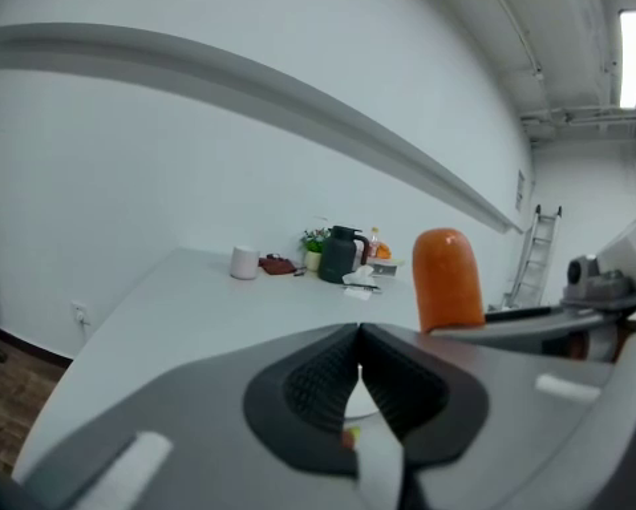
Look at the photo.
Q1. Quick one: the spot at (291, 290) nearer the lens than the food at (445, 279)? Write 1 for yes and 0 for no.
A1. 0

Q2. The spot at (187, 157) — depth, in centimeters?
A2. Approx. 63.4 centimeters

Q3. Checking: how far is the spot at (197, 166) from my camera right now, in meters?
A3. Approx. 0.657 meters

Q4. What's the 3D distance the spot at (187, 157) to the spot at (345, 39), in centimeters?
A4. Approx. 82.4 centimeters

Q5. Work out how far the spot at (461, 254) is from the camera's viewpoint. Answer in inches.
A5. Approx. 4.1 inches

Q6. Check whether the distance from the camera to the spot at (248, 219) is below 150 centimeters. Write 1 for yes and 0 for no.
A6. 1

